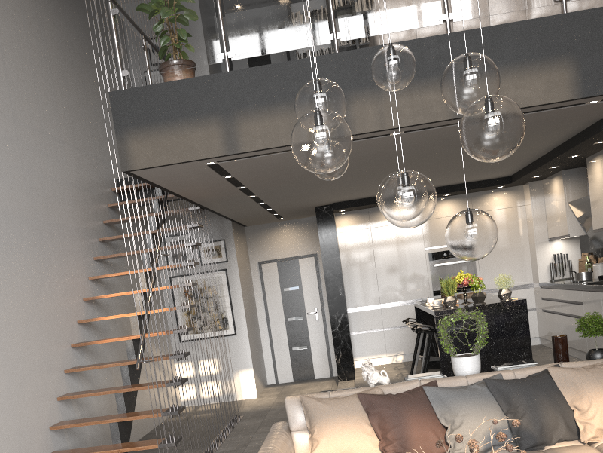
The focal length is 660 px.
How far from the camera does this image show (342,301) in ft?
30.8

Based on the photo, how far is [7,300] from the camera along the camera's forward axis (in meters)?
5.41

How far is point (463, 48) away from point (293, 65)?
1235 mm

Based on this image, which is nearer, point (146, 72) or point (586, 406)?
point (586, 406)

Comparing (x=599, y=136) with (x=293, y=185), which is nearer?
(x=599, y=136)

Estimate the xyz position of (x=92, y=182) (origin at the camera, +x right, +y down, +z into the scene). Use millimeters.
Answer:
(-2416, -488, 7824)

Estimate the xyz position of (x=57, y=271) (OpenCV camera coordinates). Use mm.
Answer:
(-2375, 439, 6441)

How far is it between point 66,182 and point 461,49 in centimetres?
421

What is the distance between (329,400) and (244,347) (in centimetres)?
542

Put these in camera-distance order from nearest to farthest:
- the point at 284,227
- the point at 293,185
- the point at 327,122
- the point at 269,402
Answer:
1. the point at 327,122
2. the point at 293,185
3. the point at 269,402
4. the point at 284,227

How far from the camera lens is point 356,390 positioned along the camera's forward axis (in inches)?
180

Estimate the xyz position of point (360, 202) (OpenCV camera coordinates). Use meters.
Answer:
(0.83, -0.32, 9.36)

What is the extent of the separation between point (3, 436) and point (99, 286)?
8.88 feet

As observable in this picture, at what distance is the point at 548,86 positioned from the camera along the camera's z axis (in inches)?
198

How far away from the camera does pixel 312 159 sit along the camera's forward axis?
99.8 inches

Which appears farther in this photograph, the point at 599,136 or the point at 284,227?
the point at 284,227

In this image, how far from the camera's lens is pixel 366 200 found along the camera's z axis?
9357mm

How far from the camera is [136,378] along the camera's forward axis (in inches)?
246

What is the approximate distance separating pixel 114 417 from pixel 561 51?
182 inches

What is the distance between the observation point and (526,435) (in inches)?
157

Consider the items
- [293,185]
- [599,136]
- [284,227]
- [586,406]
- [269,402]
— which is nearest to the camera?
[586,406]

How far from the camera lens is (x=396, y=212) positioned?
2.76 m

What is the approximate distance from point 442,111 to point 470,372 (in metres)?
1.93
